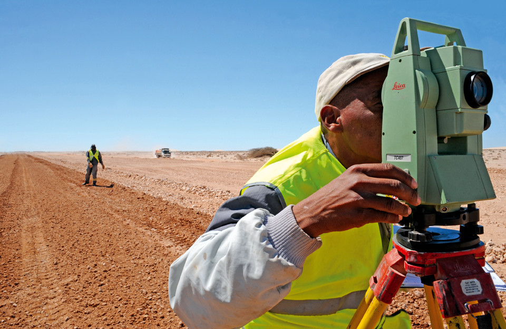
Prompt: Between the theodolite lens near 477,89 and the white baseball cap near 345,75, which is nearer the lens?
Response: the theodolite lens

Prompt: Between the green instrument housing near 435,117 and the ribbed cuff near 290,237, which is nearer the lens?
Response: the ribbed cuff

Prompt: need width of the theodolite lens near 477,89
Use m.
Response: 0.057 metres

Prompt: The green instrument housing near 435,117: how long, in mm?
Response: 309 millimetres

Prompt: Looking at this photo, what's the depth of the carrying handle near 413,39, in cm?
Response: 72.2 centimetres

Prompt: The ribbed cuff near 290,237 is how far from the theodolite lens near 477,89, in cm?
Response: 39.6 centimetres

